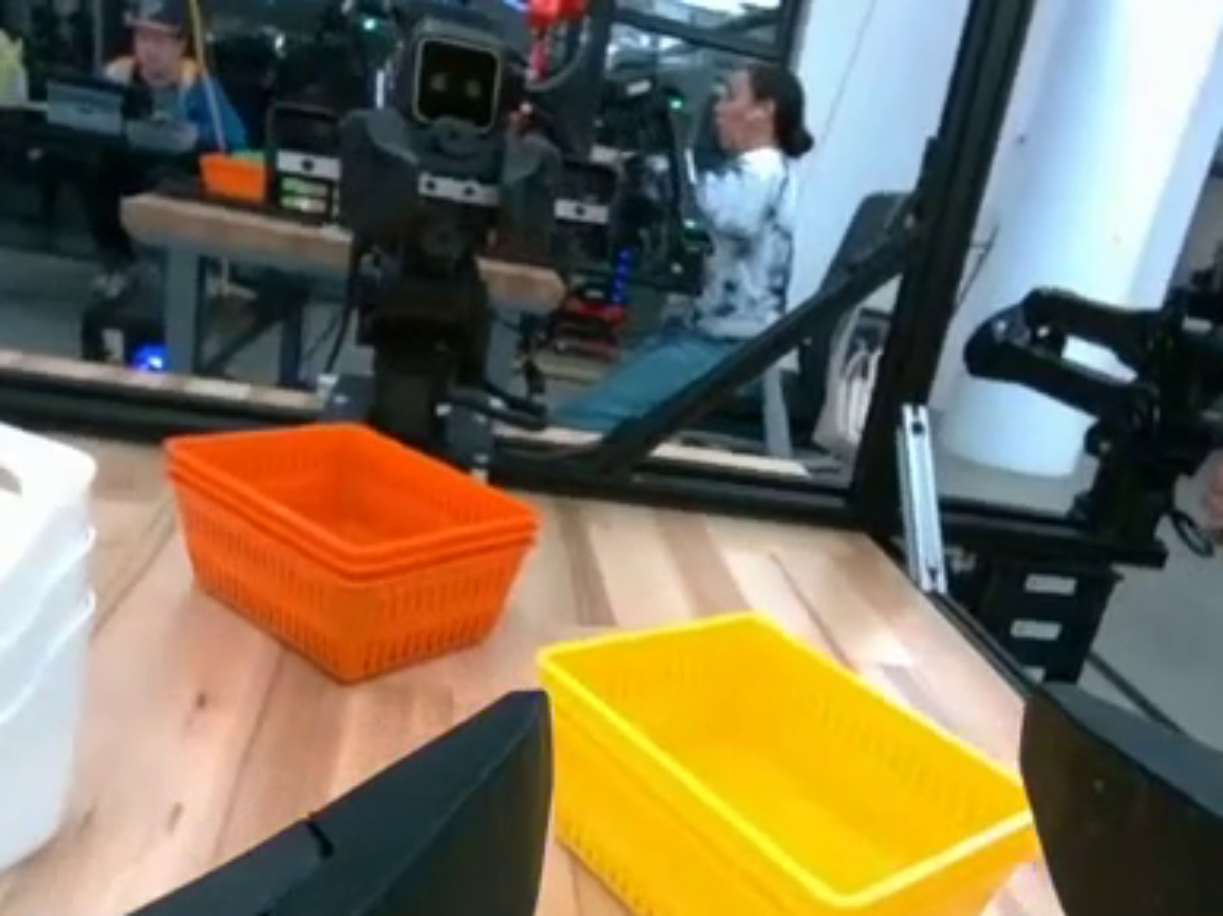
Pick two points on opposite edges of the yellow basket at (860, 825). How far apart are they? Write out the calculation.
Real span: about 12.3 cm
Edges: (634, 914), (867, 686)
Span in pixels = sqrt((867 - 634)^2 + (914 - 686)^2) = 326 px
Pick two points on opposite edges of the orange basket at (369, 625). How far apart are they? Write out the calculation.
Real span: about 14.7 cm
Edges: (195, 568), (495, 622)
Span in pixels = sqrt((495 - 195)^2 + (622 - 568)^2) = 305 px
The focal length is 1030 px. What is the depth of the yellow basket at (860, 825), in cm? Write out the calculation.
Depth = focal length * real span / span in pixels = 1030 * 12.3 / 326 = 38.9 cm
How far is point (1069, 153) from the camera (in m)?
5.098
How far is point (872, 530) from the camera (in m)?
0.835
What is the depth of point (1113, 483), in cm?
90.5
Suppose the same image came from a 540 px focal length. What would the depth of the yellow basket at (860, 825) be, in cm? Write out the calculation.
Depth = focal length * real span / span in pixels = 540 * 12.3 / 326 = 20.4 cm
